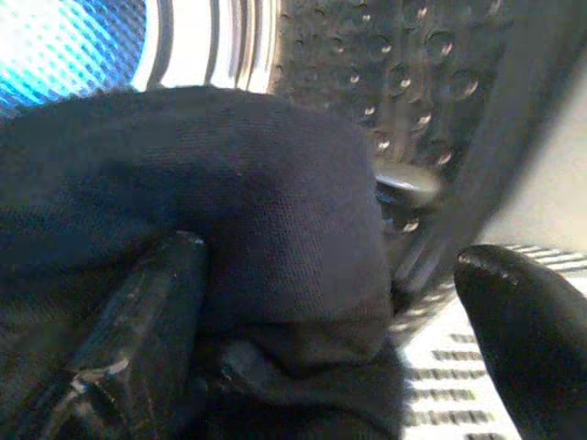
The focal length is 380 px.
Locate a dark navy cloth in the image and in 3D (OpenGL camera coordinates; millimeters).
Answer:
[184, 183], at (-26, 8, -86)

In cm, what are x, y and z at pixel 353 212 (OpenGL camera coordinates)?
(1.3, 0.2, -9.0)

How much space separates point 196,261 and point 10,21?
0.485 m

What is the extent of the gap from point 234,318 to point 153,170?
0.132 feet

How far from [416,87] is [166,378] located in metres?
0.300

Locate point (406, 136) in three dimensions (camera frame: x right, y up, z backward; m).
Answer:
(0.092, 0.070, -0.314)

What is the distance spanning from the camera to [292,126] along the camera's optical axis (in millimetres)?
86

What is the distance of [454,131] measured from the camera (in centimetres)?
26.8

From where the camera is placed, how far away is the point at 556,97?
0.203m

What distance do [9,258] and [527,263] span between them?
11.4cm

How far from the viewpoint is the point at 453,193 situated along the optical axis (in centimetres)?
26.2

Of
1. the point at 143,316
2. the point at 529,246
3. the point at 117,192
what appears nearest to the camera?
the point at 143,316

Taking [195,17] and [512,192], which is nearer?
[512,192]

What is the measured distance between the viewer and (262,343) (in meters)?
0.090

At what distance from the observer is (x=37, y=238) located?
0.271 feet

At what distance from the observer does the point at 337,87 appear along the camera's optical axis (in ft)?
1.334

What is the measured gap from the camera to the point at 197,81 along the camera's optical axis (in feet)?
1.683

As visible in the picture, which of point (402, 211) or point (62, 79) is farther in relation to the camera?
point (62, 79)
